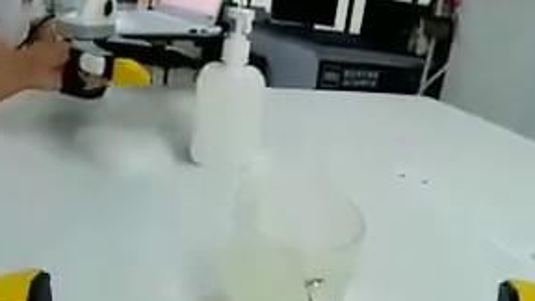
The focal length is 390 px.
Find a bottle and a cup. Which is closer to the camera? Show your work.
Bottle: pixel (231, 88), depth ~ 44.9 cm
Cup: pixel (285, 287), depth ~ 20.0 cm
Depths: 20.0 < 44.9
Closer to the camera: cup
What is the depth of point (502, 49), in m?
2.280
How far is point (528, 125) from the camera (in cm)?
215.2
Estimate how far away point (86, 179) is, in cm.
37.5
